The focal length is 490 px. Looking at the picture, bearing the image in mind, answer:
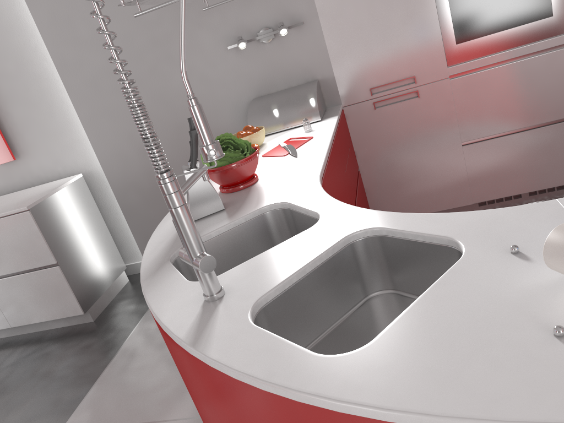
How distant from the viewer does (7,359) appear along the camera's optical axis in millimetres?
3143

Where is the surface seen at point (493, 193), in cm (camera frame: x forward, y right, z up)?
(288, 125, 11)

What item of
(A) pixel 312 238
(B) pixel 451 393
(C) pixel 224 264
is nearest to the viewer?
(B) pixel 451 393

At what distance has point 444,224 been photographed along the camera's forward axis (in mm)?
1098

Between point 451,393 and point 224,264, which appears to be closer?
point 451,393

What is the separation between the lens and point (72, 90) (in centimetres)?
308

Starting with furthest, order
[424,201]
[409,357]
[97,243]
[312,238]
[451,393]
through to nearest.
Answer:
[97,243]
[424,201]
[312,238]
[409,357]
[451,393]

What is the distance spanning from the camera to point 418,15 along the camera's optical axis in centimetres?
257

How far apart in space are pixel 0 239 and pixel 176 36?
1.67 meters

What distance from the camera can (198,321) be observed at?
1041mm

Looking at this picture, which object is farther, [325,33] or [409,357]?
[325,33]

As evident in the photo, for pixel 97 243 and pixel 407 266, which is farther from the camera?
pixel 97 243

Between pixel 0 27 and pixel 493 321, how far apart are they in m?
3.57

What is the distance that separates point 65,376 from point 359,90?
231 cm

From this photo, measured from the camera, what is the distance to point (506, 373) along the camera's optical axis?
659mm

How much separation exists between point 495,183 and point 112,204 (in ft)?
8.62

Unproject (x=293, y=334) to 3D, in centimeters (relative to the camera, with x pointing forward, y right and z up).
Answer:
(111, 3, -28)

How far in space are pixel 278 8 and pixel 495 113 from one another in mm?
1330

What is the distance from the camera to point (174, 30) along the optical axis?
2.82 metres

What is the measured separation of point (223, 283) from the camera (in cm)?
117

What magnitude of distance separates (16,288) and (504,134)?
318cm

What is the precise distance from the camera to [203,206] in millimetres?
1667

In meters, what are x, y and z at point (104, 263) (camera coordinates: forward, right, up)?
(3.51, -1.27, -0.37)
